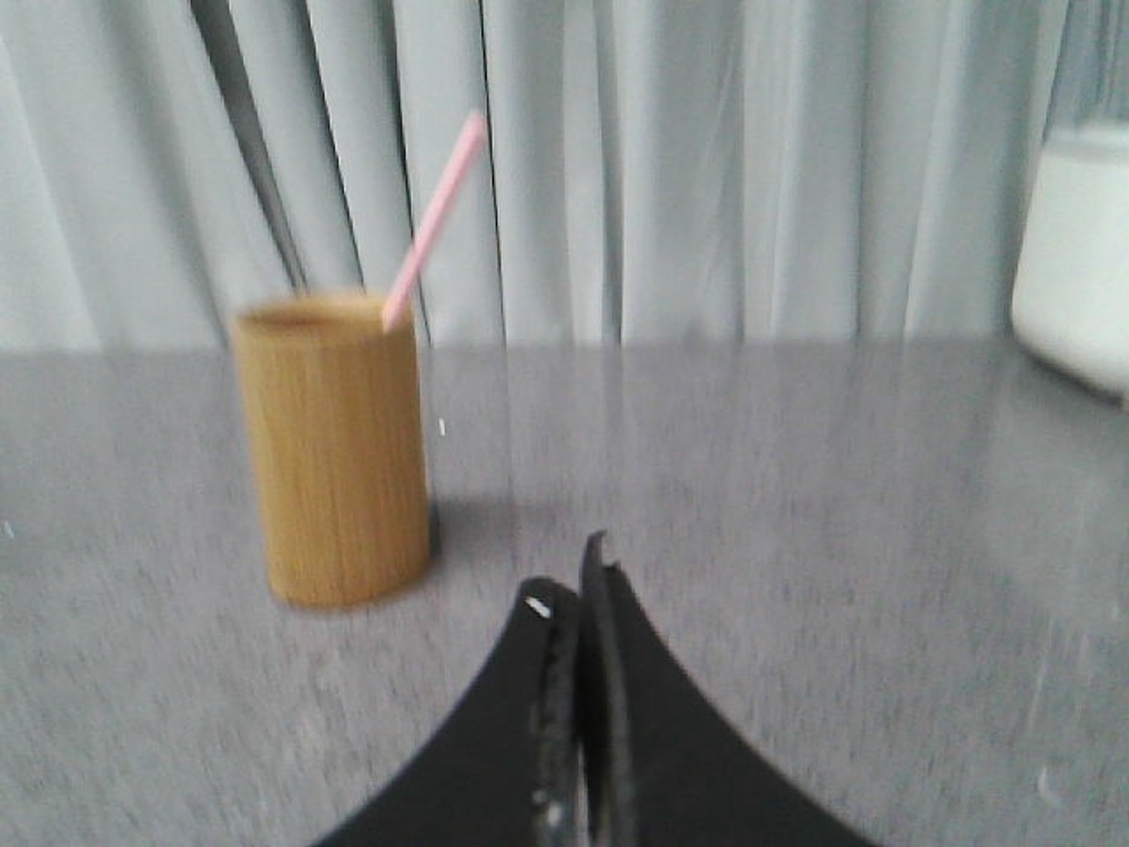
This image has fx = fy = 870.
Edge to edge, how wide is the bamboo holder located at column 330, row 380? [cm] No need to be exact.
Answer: 8 cm.
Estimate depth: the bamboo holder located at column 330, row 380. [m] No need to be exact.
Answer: 0.37 m.
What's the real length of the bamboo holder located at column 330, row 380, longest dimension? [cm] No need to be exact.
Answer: 15 cm.
